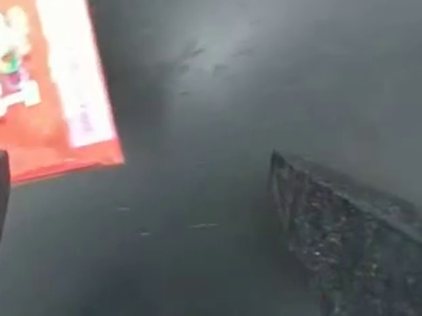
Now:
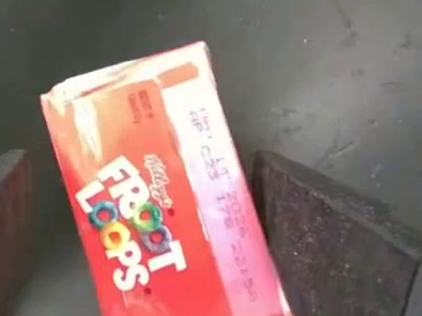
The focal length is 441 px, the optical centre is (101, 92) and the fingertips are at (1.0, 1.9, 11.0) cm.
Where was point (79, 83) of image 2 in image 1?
out of view
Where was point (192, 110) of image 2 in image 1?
out of view
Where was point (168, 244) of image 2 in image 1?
[23, 84]
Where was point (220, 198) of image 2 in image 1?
[71, 49]
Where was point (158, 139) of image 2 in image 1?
out of view
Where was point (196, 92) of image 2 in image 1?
out of view
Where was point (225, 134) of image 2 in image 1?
out of view
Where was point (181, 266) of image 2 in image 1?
[32, 102]
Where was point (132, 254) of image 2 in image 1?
out of view
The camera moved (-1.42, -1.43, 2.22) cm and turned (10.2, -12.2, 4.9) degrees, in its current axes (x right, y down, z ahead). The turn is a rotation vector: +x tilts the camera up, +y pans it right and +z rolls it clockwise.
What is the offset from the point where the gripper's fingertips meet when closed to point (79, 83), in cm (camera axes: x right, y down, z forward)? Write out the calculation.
In image 1: out of view, so can't triangulate
Depth by eye ≈ 11.2 cm
Right of the camera = (x − centre x) × depth ÷ focal length = (79 − 101) × 11.2 ÷ 441 = -0.6 cm
Down from the camera = (y − centre y) × depth ÷ focal length = (83 − 92) × 11.2 ÷ 441 = -0.2 cm
From the fingertips = (right, down, depth) − fingertips = (-0.6, -0.2, 11.2) − (1.0, 1.9, 11.0) = (-1.6, -2.1, 0.2) cm
Is that point where the fingertips would close? no
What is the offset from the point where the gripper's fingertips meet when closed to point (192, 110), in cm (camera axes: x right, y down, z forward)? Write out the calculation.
In image 1: out of view, so can't triangulate
Depth by eye ≈ 10.4 cm
Right of the camera = (x − centre x) × depth ÷ focal length = (192 − 101) × 10.4 ÷ 441 = 2.1 cm
Down from the camera = (y − centre y) × depth ÷ focal length = (110 − 92) × 10.4 ÷ 441 = 0.4 cm
From the fingertips = (right, down, depth) − fingertips = (2.1, 0.4, 10.4) − (1.0, 1.9, 11.0) = (1.1, -1.5, -0.6) cm
Is that point where the fingertips would close? maybe
